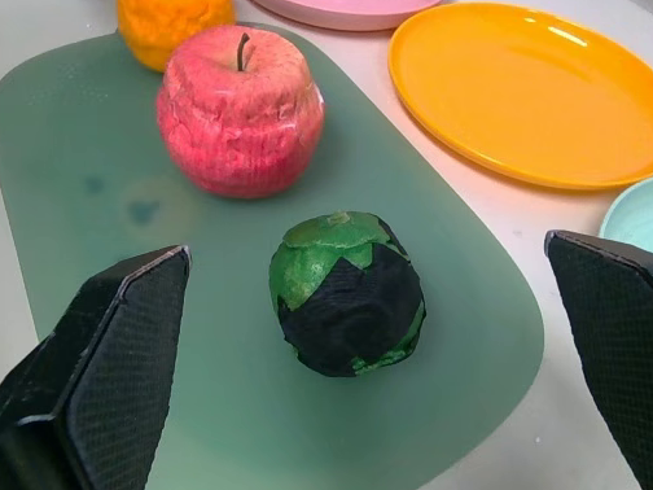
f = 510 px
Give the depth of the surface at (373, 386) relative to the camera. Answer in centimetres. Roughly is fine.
About 21 cm.
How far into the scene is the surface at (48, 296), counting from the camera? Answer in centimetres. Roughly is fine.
Roughly 22 cm.
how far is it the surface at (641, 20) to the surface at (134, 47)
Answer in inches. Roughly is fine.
approx 18 in
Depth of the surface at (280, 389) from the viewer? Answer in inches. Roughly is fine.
I'd say 8 in.
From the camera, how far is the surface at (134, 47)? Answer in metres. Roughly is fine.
It's roughly 0.29 m from the lens.
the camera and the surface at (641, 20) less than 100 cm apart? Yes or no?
yes
